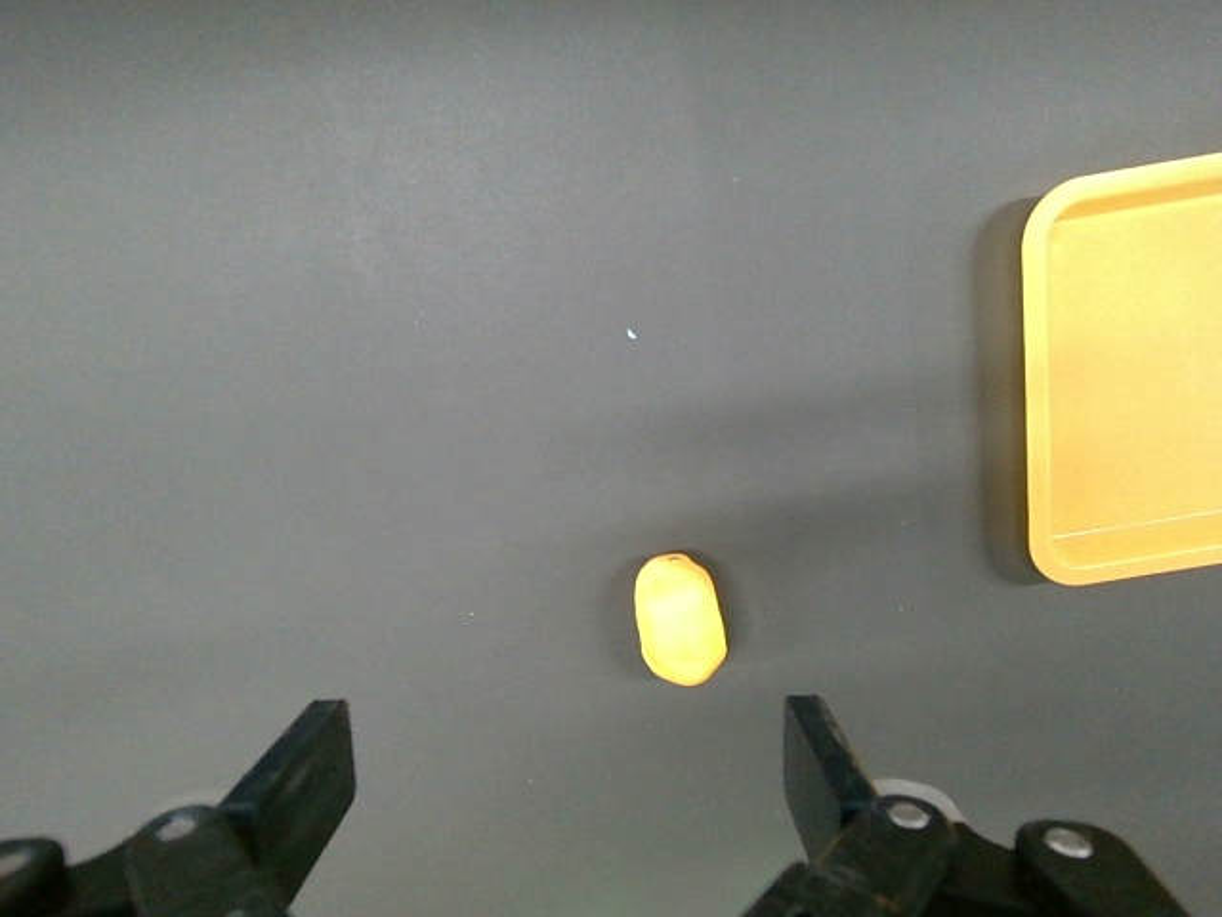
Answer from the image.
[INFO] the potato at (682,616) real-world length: 3in.
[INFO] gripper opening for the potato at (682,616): 2in.
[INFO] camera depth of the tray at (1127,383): 19in.
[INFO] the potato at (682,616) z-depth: 18in.
